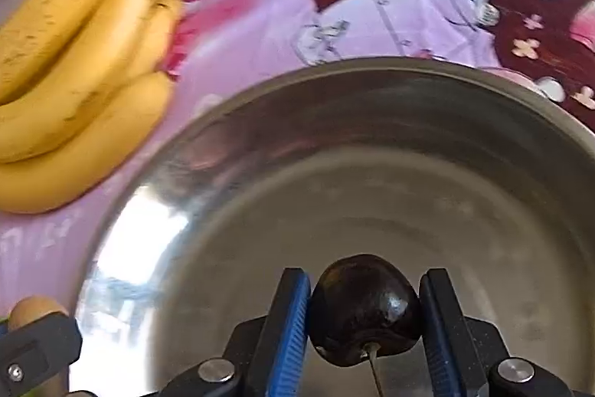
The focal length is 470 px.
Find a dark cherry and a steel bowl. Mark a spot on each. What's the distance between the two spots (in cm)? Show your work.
Dark cherry: at (361, 304), depth: about 11.0 cm
Steel bowl: at (425, 165), depth: about 20.2 cm
Difference in the image plane: about 4.3 cm
Depth difference = 20.2 - 11.0 = 9.2 cm
Straight-line distance = sqrt(difference in the image plane^2 + depth difference^2) = sqrt(4.3^2 + 9.2^2) = 10.2 cm
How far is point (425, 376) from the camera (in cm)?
15.9
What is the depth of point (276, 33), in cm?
28.4
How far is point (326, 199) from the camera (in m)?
0.209
